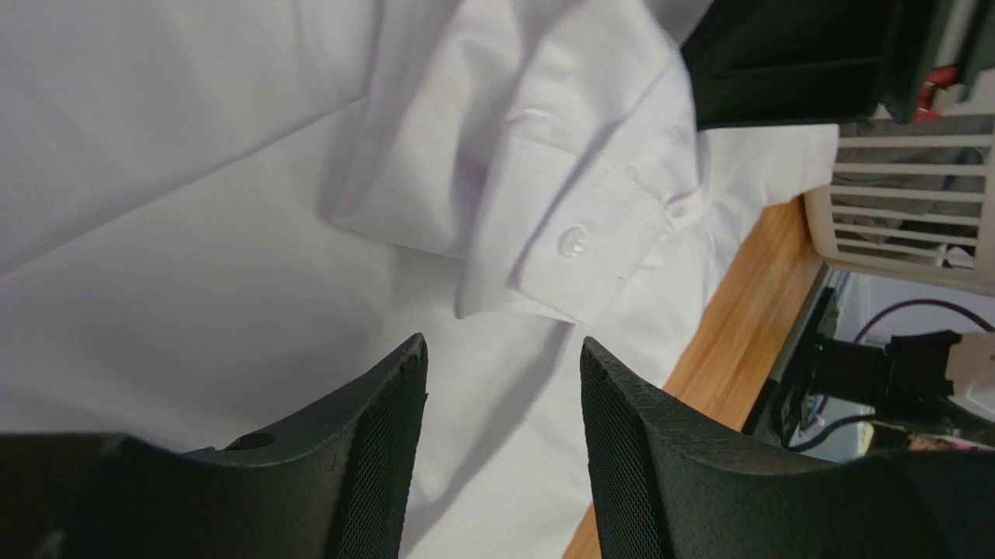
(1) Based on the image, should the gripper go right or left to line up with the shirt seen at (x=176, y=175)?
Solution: Left.
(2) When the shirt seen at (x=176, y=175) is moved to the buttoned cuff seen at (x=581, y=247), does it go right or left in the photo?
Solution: Right.
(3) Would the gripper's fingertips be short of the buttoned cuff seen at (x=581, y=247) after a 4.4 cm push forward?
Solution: No.
